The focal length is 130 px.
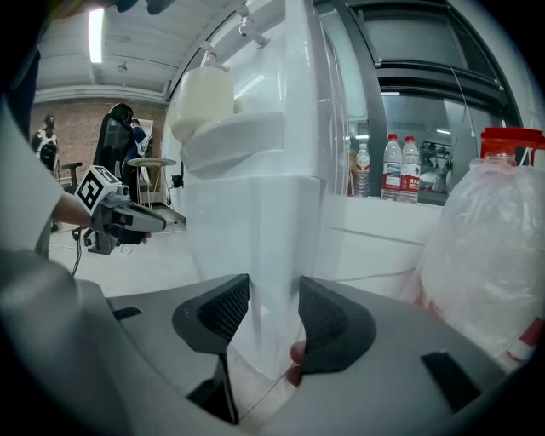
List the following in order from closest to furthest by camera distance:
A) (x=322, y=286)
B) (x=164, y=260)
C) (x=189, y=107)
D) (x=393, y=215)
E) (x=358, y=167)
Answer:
(x=322, y=286) < (x=189, y=107) < (x=393, y=215) < (x=358, y=167) < (x=164, y=260)

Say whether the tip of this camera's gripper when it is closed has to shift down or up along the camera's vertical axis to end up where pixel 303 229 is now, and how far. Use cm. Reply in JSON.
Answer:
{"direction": "up", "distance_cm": 3.9}

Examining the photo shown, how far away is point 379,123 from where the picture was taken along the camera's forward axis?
0.396 metres

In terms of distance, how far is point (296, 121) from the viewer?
0.089 meters

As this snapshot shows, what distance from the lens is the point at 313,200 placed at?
10.8 cm

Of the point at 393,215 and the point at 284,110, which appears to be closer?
the point at 284,110

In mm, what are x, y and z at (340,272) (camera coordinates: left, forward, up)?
(-195, 335, -176)

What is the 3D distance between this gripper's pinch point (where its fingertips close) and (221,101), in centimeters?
20.3

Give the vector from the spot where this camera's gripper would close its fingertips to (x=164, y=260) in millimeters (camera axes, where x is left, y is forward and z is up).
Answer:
(603, 464, -215)

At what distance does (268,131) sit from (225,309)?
5.50 inches

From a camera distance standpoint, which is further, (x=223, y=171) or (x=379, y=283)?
(x=379, y=283)

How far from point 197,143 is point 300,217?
0.143 m

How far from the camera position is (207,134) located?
113mm

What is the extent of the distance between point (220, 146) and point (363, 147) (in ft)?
1.886

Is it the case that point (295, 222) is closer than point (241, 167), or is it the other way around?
point (295, 222)

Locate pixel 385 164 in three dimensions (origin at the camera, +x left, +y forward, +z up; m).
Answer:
(-0.360, 0.325, 0.154)

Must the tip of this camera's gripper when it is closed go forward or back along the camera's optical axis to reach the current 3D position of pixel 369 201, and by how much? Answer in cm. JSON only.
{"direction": "forward", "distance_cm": 18.8}

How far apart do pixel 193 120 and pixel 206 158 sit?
4.8 cm

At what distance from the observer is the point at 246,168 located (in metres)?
0.121

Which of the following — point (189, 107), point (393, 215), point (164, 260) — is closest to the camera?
point (189, 107)

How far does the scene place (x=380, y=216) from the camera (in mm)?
276

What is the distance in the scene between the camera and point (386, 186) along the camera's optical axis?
33.3 centimetres

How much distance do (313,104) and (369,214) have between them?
1.040 ft

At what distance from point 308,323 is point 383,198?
451 mm

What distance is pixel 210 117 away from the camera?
0.398 feet

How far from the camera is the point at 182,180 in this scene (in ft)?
5.942

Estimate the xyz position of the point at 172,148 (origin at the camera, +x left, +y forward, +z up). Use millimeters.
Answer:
(1733, 1736, 1091)
